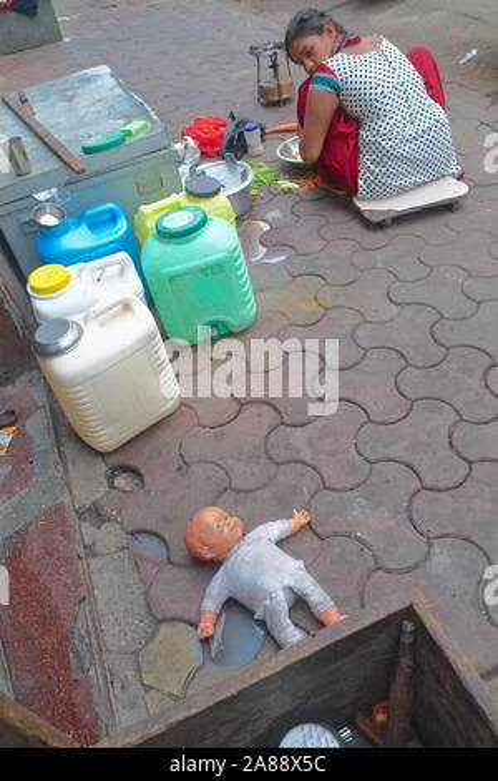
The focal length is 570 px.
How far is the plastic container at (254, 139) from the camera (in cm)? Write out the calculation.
Endpoints: (250, 121), (255, 157)
Actual span ≈ 25.6 cm
Span in the image = √((255 − 250)² + (157 − 121)²) = 36 px
Depth = focal length × actual span / span in the image = 570 × 25.6 / 36 = 405.3 cm
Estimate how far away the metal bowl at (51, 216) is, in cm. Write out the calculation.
Endpoints: (33, 215), (65, 215)
Actual span ≈ 14.7 cm
Span in the image = 65 − 33 = 32 px
Depth = focal length × actual span / span in the image = 570 × 14.7 / 32 = 261.8 cm
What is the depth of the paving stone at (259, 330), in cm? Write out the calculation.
Endpoints: (246, 355), (287, 317)
Actual span ≈ 28.1 cm
Span in the image = √((287 − 246)² + (355 − 317)²) = 56 px
Depth = focal length × actual span / span in the image = 570 × 28.1 / 56 = 286.0 cm
